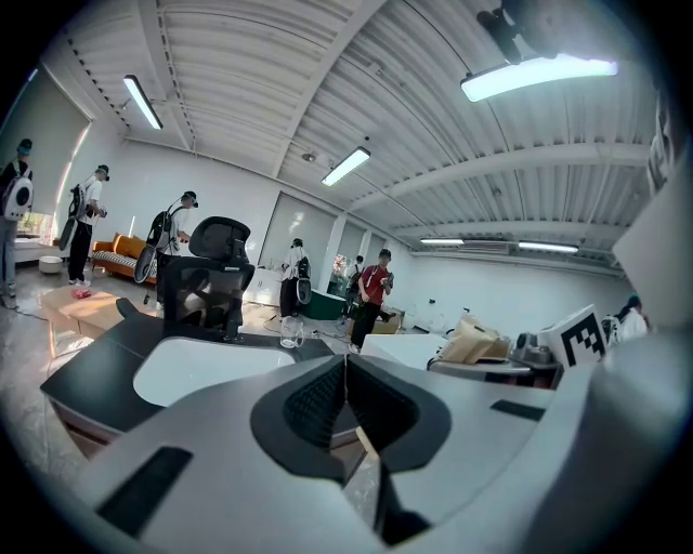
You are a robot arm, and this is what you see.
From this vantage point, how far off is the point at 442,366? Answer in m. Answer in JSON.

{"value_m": 0.14}

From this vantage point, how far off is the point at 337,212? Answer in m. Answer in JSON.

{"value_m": 4.10}

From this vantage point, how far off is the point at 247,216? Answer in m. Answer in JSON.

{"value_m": 3.00}

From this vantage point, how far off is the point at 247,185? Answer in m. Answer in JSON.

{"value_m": 2.88}

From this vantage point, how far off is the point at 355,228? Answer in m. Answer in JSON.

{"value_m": 4.55}

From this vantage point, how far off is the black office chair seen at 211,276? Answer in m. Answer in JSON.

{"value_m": 0.57}

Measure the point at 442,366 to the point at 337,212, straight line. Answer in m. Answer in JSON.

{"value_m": 4.33}

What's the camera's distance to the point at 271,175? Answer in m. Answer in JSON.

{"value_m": 2.97}

